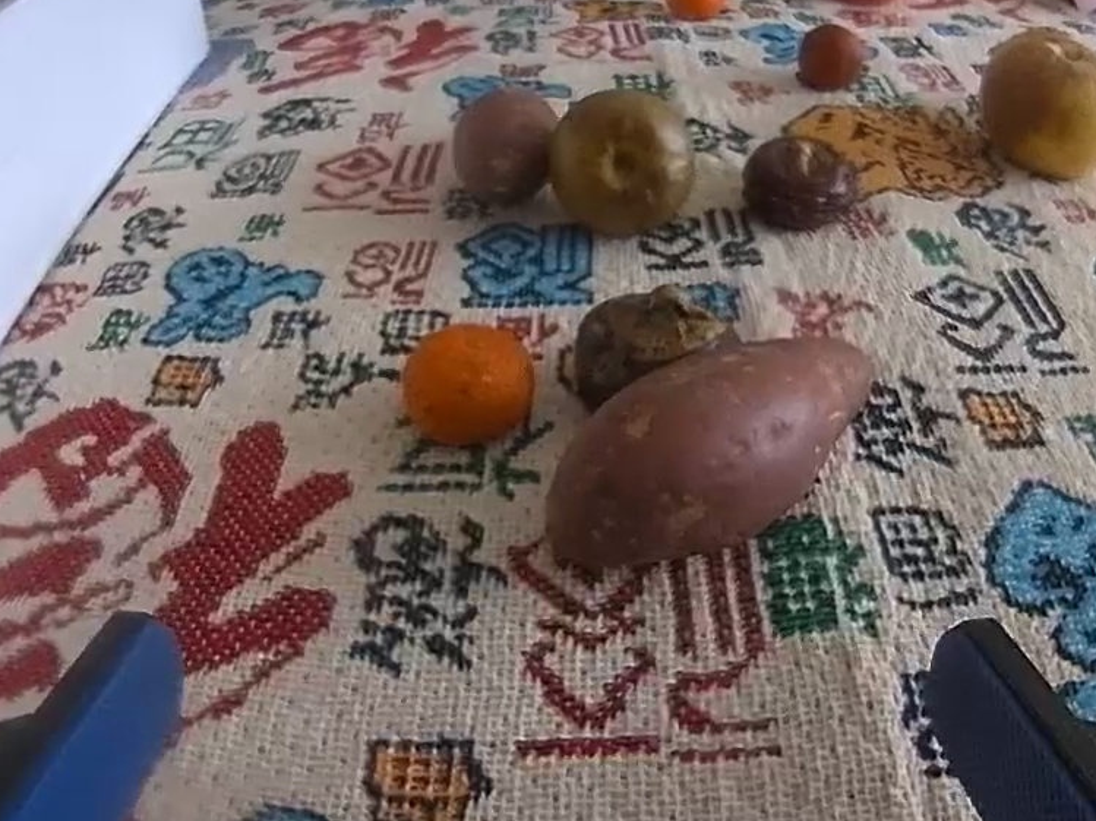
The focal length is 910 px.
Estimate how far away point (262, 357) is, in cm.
26.0
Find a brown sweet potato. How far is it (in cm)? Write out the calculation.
Location: (695, 455)
Opposite edges: (691, 355), (728, 546)
Apparent span = √((728 - 691)² + (546 - 355)²) = 195 px
Actual span ≈ 4.0 cm
Distance = focal length · actual span / apparent span = 910 · 4.0 / 195 = 18.7 cm
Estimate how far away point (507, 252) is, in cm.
30.0
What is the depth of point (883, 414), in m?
0.226
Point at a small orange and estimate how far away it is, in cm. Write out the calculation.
Location: (468, 382)
Opposite edges: (401, 384), (533, 384)
Apparent span = 533 - 401 = 132 px
Actual span ≈ 3.2 cm
Distance = focal length · actual span / apparent span = 910 · 3.2 / 132 = 22.1 cm
